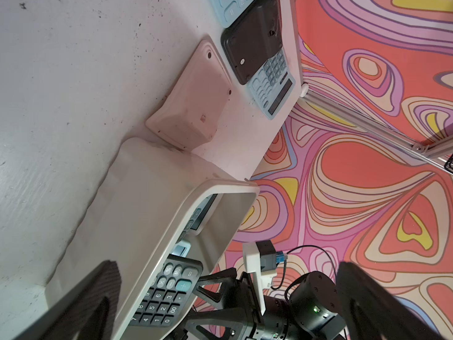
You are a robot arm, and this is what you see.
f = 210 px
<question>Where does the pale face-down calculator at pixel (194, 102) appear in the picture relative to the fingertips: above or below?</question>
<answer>above</answer>
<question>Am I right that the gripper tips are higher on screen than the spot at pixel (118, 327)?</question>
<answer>yes</answer>
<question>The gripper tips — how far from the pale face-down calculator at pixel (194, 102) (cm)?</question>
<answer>24.8</answer>
